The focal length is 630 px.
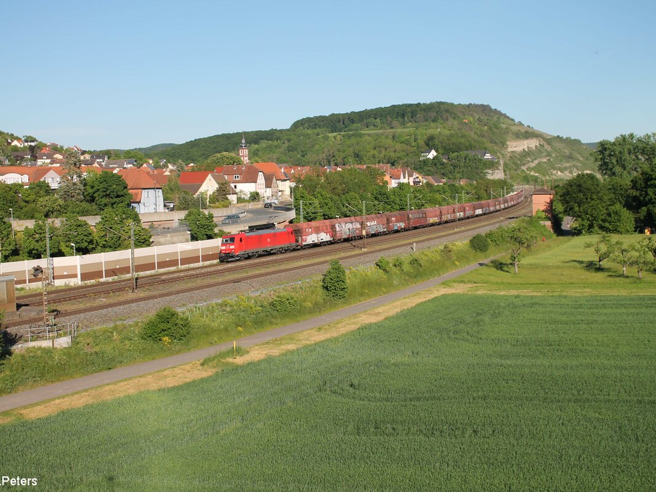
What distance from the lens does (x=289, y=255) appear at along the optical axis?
59.7m

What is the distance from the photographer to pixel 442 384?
25450mm

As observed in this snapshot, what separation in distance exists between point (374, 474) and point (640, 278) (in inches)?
1605

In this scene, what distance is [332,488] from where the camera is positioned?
16969mm

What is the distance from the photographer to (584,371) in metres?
26.7

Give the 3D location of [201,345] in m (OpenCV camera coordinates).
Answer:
(-6.61, 5.25, 33.13)

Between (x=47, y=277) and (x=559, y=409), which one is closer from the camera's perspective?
(x=559, y=409)

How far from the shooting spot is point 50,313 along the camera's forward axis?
34971mm

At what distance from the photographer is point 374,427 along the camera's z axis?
2126 cm

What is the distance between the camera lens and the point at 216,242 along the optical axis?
57.5m

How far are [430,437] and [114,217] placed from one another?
154 ft

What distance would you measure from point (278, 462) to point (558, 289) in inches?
1390

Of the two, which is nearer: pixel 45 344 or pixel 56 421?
pixel 56 421

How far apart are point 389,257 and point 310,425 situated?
120ft

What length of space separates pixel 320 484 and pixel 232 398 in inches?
317

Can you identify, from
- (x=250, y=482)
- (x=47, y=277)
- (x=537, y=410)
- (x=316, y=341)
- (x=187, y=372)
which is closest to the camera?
(x=250, y=482)

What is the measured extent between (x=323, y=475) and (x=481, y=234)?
63559 mm

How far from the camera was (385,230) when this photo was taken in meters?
78.8

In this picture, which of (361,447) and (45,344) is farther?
(45,344)

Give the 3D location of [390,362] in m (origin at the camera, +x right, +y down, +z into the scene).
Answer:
(2.89, 5.42, 29.19)

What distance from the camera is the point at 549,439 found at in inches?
776

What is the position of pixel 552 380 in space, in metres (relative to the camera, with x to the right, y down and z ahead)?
(9.18, 5.50, 25.56)

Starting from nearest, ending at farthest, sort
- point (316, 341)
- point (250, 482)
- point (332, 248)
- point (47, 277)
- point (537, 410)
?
point (250, 482), point (537, 410), point (316, 341), point (47, 277), point (332, 248)
